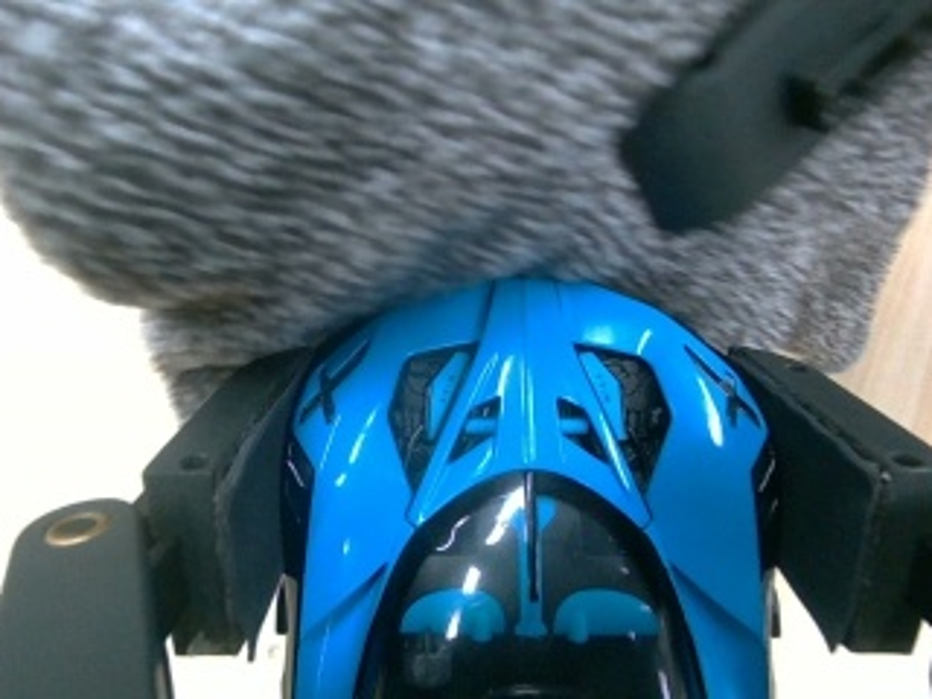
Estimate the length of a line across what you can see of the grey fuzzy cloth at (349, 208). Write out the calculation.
Real size ≈ 12.5 cm
Edge pixels: (10, 208), (913, 208)
Size in pixels = 913 - 10 = 903 px
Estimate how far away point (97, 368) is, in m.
0.179
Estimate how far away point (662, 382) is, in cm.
7.7
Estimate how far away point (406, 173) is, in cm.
7.3
